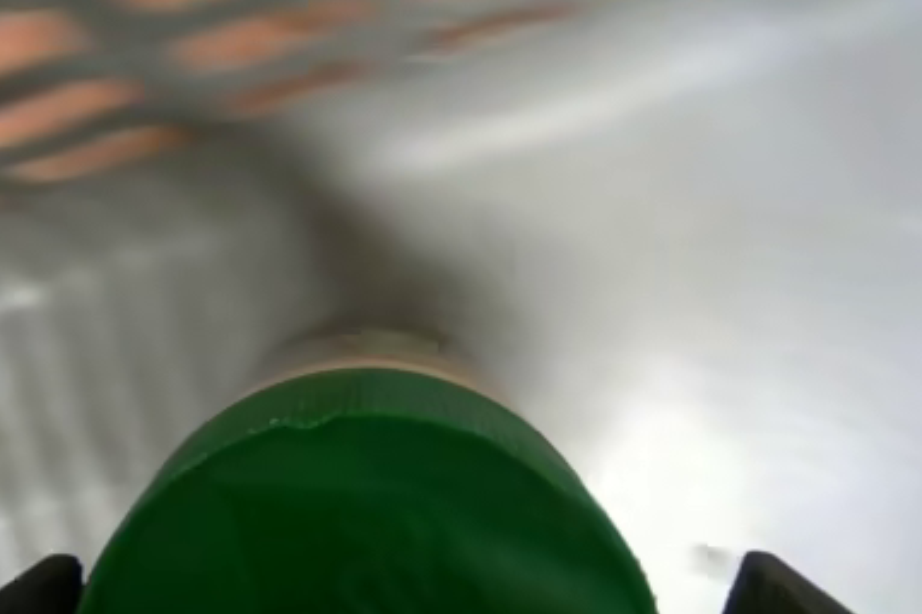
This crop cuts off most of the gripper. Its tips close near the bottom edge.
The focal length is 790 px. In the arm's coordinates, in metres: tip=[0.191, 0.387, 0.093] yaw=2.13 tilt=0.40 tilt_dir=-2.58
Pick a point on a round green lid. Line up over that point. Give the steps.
Round green lid: pixel (367, 579)
Going straight down, the gripper lands at: (357, 604)
Offset right in the image ≈ 0.001 m
Offset up in the image ≈ 0.010 m
Image right, in the arm's axes = (cos(yaw), sin(yaw)) = (cos(2.13), sin(2.13)) = (-0.531, 0.848)
Image up, in the arm's axes = (-sin(yaw), cos(yaw)) = (-0.848, -0.531)
Move = offset right · image right + offset up · image up = 0.001 · (-0.531, 0.848) + 0.010 · (-0.848, -0.531) = (-0.009, -0.004) m
Goal = tip + move = (0.191, 0.387) + (-0.009, -0.004) = (0.182, 0.383) m
Distance to move = √((-0.009)² + (-0.004)²) = 0.010 m
Lined up before the move (within 0.02 m)? 0.010 < 0.02, so yes
